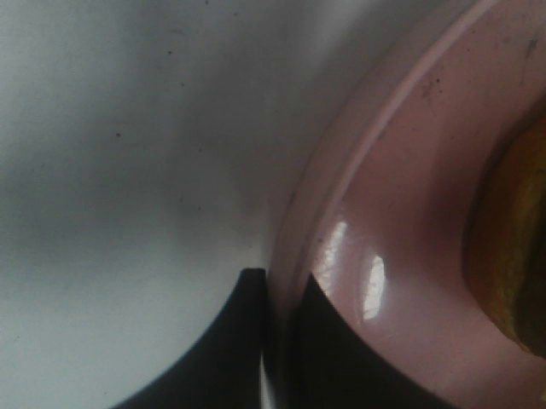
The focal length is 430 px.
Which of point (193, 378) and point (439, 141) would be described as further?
point (439, 141)

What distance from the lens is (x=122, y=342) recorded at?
5.62 inches

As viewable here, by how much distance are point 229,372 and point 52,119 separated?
0.079 metres

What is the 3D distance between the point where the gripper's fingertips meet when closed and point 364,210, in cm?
3.6

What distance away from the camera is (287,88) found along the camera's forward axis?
13.6 cm

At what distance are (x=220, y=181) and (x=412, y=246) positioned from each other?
0.063 m

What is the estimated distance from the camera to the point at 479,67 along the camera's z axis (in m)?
0.114

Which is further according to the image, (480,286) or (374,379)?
(480,286)

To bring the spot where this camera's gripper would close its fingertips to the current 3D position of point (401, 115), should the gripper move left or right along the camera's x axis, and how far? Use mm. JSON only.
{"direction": "right", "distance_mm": 34}

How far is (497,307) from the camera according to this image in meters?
0.132

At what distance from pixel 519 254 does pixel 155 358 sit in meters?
0.123

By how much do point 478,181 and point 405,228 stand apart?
0.028 m

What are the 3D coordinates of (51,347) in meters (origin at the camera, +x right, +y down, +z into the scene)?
(-0.068, 0.049, 0.132)

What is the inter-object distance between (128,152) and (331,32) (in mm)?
73

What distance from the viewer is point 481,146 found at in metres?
0.127

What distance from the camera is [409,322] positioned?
0.454ft

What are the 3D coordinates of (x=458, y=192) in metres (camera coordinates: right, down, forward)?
(0.057, 0.001, 0.131)

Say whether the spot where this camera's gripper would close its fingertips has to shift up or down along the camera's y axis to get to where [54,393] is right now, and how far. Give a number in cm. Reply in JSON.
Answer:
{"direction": "down", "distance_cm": 3.5}

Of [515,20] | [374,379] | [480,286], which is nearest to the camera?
[374,379]

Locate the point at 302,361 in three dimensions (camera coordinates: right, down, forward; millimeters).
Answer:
(5, 31, 77)

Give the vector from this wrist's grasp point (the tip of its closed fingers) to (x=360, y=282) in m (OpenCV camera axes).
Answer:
(0.026, -0.003, 0.008)

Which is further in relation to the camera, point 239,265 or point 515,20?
point 239,265

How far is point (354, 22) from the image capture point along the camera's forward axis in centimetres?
13.8

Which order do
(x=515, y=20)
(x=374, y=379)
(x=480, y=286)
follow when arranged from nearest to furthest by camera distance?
(x=374, y=379)
(x=515, y=20)
(x=480, y=286)

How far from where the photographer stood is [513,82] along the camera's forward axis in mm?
120

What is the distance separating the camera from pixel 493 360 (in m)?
0.155
